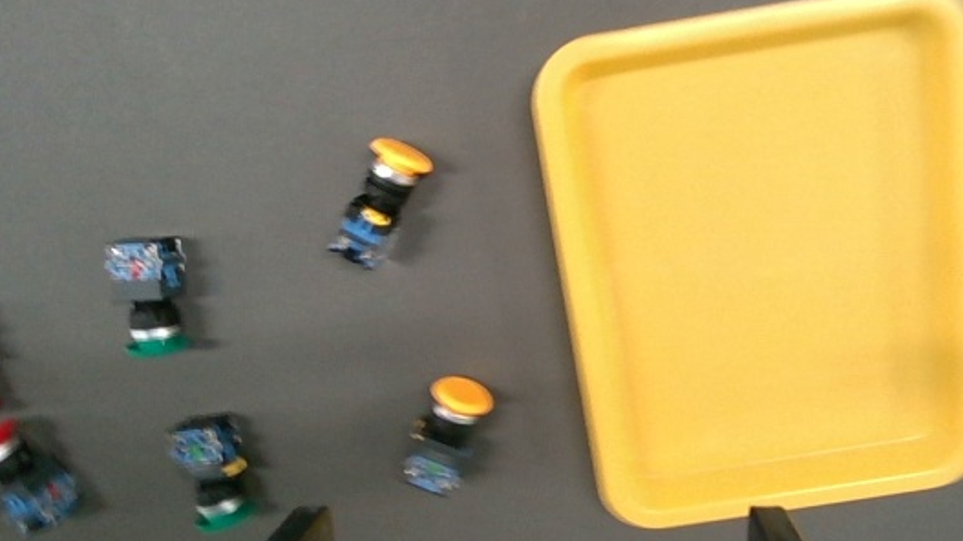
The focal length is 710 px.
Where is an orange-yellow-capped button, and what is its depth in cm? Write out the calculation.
Pixel: (465, 397)
Opposite edges: (433, 396), (492, 396)
Span in the image = 492 − 433 = 59 px
Physical span ≈ 4.0 cm
Distance from the camera = focal length × physical span ÷ span in the image = 710 × 4.0 ÷ 59 = 48.1 cm
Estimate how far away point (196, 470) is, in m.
0.492
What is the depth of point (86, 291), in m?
0.487
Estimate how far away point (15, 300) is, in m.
0.489
